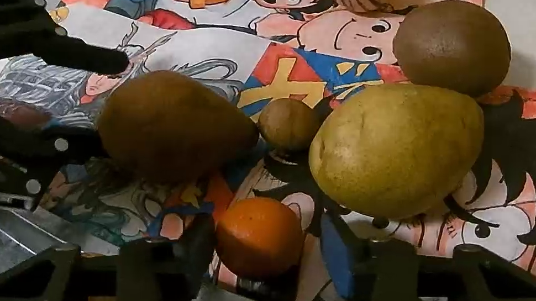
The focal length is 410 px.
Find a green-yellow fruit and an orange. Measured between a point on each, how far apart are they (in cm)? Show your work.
Green-yellow fruit: at (395, 147), depth ≈ 13.9 cm
Orange: at (261, 237), depth ≈ 14.8 cm
Offset across the image ≈ 5.8 cm
Depth offset = 14.8 − 13.9 = 0.9 cm
Distance = √(offset across the image² + depth offset²) = √(5.8² + 0.9²) = 5.9 cm
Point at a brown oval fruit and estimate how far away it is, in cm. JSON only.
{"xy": [454, 45], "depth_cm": 18.9}
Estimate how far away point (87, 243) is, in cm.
17.3
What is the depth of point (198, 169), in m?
0.190
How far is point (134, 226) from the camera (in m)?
0.186
